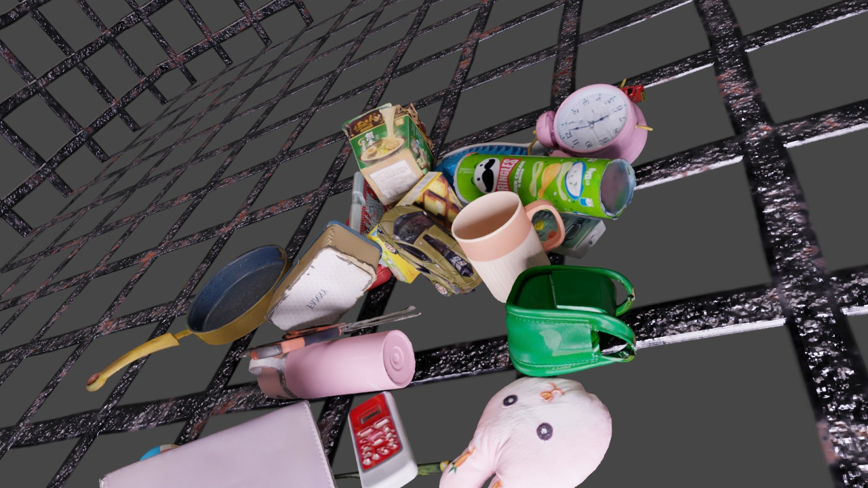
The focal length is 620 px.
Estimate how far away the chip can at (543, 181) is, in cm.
78.4
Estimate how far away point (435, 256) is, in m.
0.77
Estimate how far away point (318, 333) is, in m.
0.74
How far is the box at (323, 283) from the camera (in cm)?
82.1
